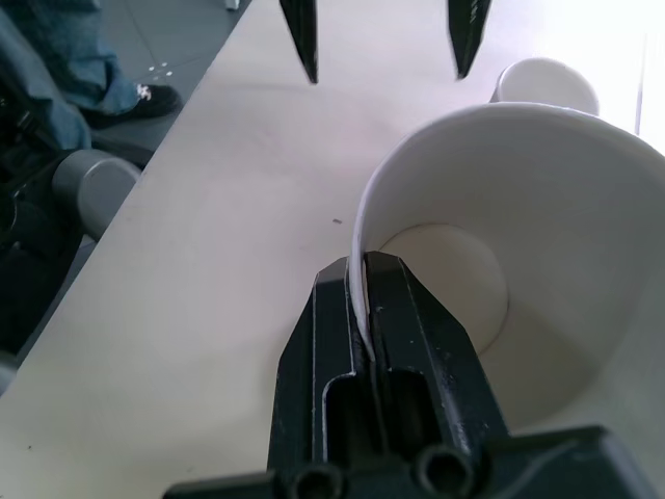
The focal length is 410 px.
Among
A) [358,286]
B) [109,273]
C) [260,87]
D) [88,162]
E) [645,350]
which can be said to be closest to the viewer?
[358,286]

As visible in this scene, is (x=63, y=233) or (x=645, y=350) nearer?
(x=645, y=350)

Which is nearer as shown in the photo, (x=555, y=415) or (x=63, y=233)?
(x=555, y=415)

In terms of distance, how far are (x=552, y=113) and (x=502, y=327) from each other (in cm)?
7.9

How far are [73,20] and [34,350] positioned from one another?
98.3 cm

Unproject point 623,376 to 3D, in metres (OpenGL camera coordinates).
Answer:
(0.076, -0.033, -0.104)

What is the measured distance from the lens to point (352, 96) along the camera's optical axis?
360 millimetres

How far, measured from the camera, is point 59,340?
0.250 metres

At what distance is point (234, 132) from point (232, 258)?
0.108 m

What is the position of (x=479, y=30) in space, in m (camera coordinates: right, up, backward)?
(0.063, 0.091, -0.169)

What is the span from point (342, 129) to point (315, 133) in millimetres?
24

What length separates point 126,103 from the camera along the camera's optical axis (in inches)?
45.35

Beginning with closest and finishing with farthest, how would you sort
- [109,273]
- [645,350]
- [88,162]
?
[645,350]
[109,273]
[88,162]

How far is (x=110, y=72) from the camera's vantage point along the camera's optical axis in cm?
107.3

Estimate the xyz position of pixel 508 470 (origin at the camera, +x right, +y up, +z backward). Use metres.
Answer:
(0.022, -0.027, -0.049)

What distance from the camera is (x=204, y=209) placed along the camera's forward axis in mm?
298

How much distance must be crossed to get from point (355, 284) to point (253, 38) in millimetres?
365

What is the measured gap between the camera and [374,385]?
0.061 metres

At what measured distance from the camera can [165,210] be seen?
0.293m

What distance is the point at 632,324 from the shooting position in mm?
105

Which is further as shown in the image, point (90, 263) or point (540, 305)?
point (90, 263)

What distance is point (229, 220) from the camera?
0.297 meters

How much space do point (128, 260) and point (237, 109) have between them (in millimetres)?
150
